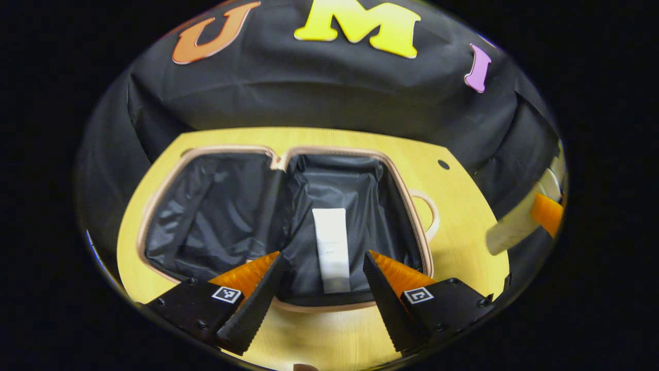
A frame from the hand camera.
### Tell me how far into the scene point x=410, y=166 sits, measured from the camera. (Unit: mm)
426 mm

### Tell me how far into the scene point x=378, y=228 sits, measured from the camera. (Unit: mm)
269 mm

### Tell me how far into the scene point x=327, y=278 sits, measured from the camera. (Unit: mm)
191 mm

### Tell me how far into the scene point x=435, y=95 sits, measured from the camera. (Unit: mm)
359 mm

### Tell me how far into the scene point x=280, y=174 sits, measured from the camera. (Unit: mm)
242 mm

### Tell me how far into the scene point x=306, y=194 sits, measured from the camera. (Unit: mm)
298 mm

